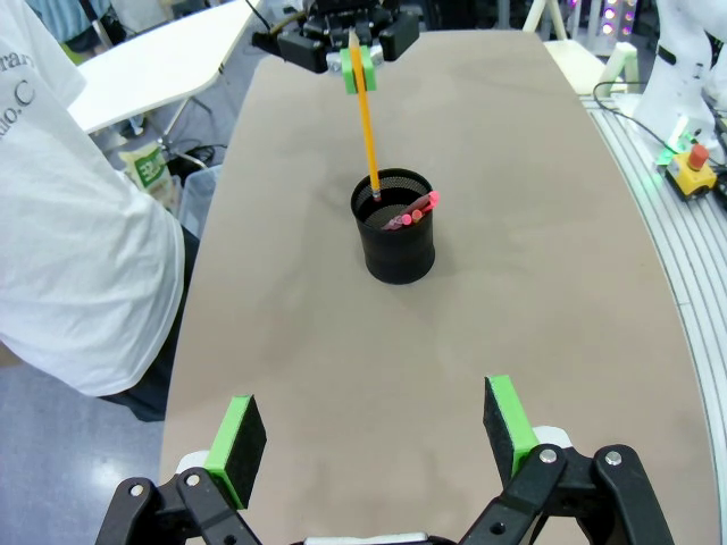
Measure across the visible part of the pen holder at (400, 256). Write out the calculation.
True size: about 12.3 cm
Edges: (390, 169), (395, 283)
Size in pixels = sqrt((395 - 390)^2 + (283 - 169)^2) = 114 px
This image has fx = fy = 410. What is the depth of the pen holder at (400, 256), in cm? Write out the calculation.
Depth = focal length * true size / size in pixels = 410 * 12.3 / 114 = 44.2 cm
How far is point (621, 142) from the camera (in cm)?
70.1
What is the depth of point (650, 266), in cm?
41.8
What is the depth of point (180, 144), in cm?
233.2
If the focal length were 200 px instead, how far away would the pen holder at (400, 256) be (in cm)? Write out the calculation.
Depth = focal length * true size / size in pixels = 200 * 12.3 / 114 = 21.6 cm
